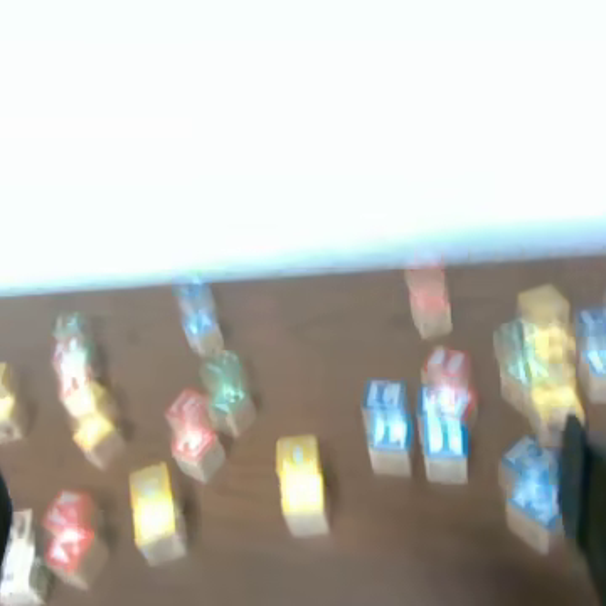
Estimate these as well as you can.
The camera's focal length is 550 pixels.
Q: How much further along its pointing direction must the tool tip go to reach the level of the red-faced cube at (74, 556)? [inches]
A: 8.1
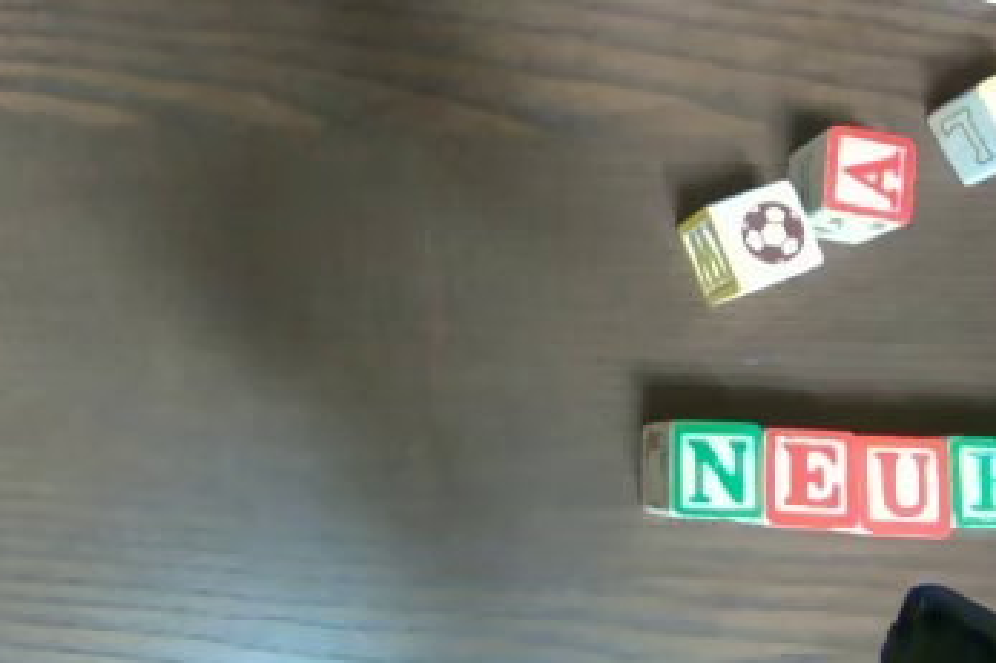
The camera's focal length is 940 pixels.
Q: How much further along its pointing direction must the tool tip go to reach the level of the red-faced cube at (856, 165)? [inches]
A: 8.9
